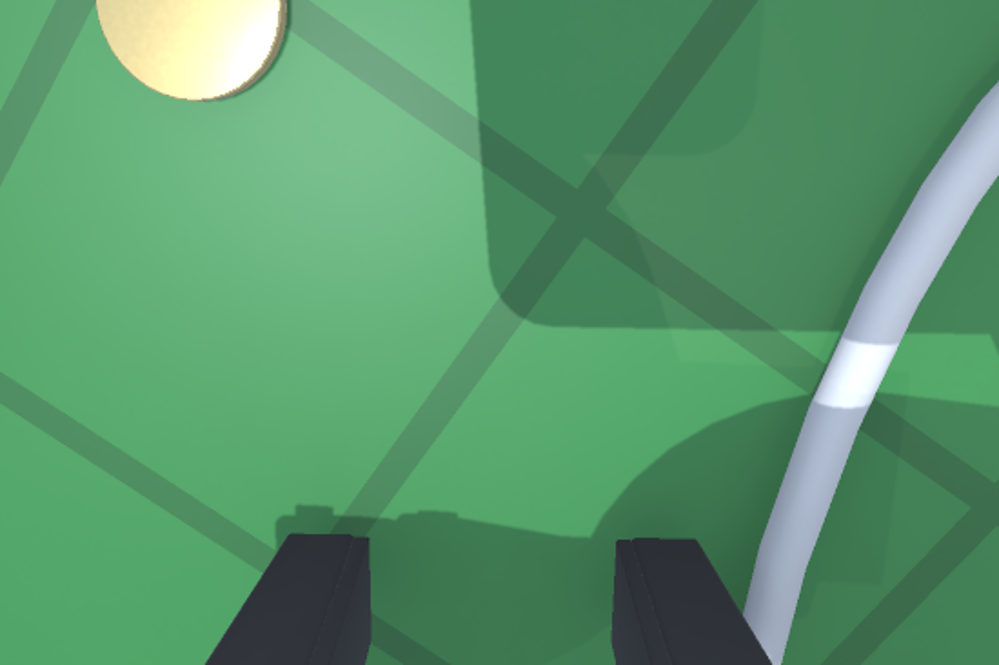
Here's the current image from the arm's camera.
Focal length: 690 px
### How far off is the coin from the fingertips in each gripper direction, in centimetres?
left: 3.2 cm; up: 6.8 cm; forward: 0.3 cm

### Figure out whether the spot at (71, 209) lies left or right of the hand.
left

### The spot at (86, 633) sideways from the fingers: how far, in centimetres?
left: 5.5 cm

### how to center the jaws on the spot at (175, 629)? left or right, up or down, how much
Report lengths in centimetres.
left: 4.2 cm; down: 1.1 cm

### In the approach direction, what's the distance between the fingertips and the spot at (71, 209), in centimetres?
0.6 cm

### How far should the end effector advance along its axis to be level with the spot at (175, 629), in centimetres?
0.6 cm

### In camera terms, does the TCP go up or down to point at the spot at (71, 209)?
up

